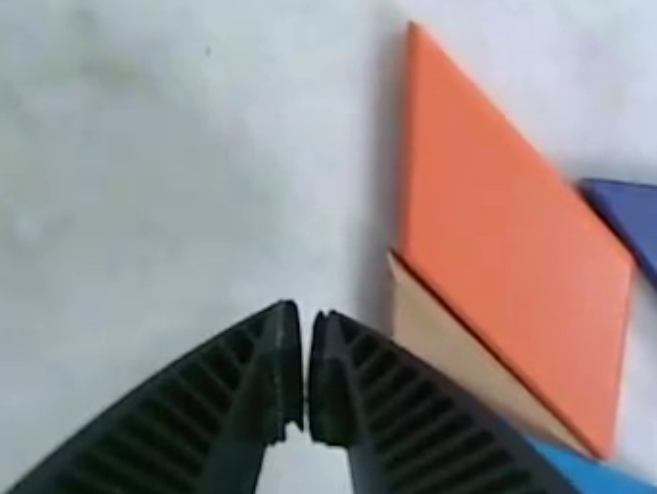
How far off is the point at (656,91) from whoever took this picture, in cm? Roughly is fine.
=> around 13 cm
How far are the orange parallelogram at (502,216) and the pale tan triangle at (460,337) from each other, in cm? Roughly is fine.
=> around 2 cm
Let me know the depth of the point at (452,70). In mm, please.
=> around 121 mm
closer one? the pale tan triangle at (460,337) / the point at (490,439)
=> the point at (490,439)
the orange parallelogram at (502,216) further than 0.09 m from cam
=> yes
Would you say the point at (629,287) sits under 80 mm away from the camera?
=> no
